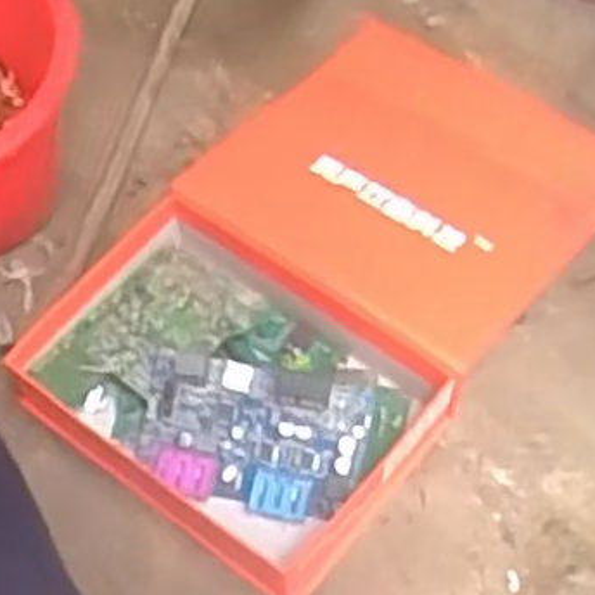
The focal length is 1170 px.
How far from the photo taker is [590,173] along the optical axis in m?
0.695

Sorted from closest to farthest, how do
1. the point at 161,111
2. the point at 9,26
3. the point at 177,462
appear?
the point at 177,462 → the point at 9,26 → the point at 161,111

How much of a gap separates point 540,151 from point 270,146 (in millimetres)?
163

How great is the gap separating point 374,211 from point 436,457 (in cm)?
15.2

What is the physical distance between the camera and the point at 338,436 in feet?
2.106

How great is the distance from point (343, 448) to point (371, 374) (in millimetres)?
65

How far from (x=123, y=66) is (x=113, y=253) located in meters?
0.166

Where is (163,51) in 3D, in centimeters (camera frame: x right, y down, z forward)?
(-9.3, -17.0, 82.2)

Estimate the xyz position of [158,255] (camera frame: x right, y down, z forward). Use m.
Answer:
(-0.083, -0.025, 0.700)

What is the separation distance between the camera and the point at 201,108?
31.94 inches

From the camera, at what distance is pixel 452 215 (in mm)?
698

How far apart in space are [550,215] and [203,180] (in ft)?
0.683

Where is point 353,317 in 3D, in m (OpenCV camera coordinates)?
(0.031, 0.011, 0.662)

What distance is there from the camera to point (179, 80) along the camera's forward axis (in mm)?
824

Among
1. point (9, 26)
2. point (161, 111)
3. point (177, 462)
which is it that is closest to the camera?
point (177, 462)

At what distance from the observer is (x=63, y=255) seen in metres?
0.746

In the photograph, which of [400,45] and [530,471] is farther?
[400,45]

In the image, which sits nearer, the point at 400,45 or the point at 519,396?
the point at 519,396

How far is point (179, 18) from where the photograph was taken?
33.18 inches

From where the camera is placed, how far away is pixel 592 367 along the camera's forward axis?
2.273ft

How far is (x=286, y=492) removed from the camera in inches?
25.09

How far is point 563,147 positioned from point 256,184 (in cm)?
18.2
